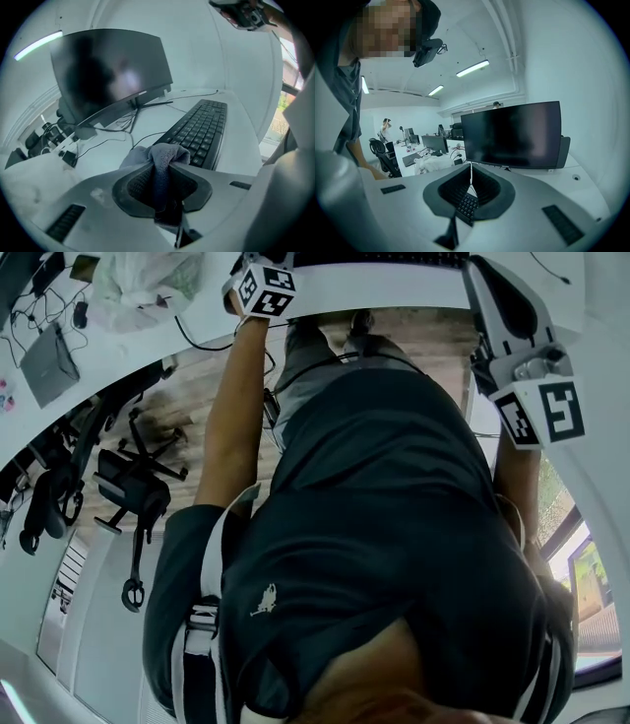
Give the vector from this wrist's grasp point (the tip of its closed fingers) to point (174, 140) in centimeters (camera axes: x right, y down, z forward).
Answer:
(2.8, -1.7, 6.1)

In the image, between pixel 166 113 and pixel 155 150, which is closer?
pixel 155 150

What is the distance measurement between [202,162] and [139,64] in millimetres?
441

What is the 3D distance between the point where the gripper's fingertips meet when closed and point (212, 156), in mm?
96

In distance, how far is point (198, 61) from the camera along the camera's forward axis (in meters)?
0.564

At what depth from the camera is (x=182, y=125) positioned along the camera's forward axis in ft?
0.681

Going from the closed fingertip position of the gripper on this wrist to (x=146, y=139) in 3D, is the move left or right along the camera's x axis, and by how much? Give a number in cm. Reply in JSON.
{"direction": "left", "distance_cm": 4.5}

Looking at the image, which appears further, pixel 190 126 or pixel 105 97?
pixel 105 97

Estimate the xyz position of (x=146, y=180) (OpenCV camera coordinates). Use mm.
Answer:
(-15, 70, 81)

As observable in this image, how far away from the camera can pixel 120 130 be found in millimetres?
310

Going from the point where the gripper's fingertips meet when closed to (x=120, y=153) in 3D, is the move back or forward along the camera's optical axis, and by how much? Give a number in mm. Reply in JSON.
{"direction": "forward", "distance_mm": 95}

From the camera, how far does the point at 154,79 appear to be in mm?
390

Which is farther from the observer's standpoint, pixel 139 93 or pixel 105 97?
pixel 139 93

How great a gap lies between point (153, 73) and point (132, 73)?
0.448ft

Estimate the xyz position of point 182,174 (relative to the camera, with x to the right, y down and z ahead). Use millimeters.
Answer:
(26, 52, 68)

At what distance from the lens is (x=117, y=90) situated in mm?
257

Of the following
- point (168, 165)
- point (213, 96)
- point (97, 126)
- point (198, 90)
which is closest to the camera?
point (168, 165)

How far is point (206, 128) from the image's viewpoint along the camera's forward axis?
179 mm

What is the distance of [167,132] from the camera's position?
199 millimetres

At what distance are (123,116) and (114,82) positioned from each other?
215mm

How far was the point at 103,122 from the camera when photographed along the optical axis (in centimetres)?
34.1

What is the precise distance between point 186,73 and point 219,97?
510 mm

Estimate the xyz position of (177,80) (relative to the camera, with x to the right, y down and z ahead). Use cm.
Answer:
(23.0, -54.3, 82.0)

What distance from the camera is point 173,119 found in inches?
11.55

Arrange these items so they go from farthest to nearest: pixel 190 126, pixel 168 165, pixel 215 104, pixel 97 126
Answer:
pixel 97 126 → pixel 215 104 → pixel 190 126 → pixel 168 165

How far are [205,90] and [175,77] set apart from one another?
1.357ft

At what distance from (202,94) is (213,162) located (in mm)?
550
